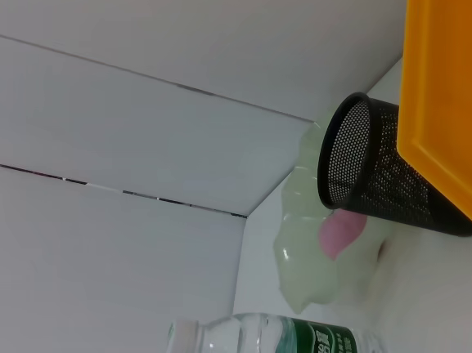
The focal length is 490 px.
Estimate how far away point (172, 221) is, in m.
0.954
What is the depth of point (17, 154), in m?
0.842
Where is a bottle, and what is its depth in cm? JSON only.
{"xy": [248, 332], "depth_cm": 39.5}
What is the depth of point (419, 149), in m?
0.227
